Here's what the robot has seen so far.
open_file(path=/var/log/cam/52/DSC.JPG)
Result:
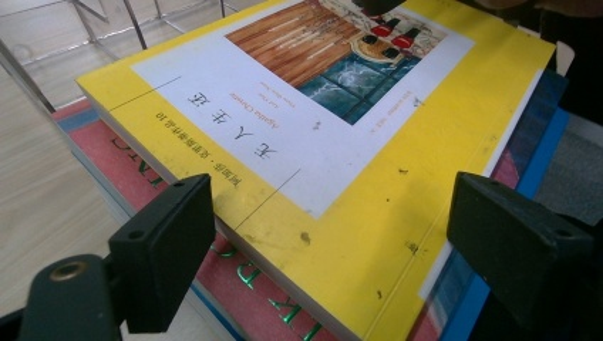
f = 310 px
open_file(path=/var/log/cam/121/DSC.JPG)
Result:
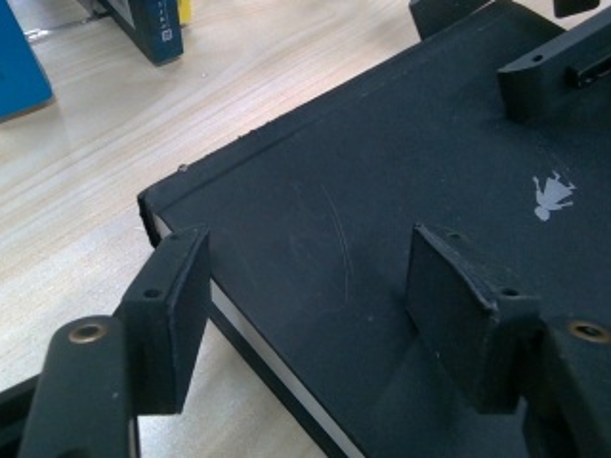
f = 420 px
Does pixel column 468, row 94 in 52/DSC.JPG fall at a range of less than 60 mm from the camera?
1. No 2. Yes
1
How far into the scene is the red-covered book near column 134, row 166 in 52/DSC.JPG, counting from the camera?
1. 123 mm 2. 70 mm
1
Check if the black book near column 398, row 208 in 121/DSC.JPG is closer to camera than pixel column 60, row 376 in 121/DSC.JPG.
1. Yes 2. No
2
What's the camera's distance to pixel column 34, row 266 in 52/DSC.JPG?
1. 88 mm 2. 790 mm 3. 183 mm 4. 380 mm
3
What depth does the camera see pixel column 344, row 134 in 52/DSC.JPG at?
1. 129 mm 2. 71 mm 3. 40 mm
1
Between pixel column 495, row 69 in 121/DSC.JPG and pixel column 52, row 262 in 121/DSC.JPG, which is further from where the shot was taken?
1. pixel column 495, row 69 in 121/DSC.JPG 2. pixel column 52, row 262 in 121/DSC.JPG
1
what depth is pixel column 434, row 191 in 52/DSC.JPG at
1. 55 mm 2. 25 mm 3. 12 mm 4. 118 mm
4
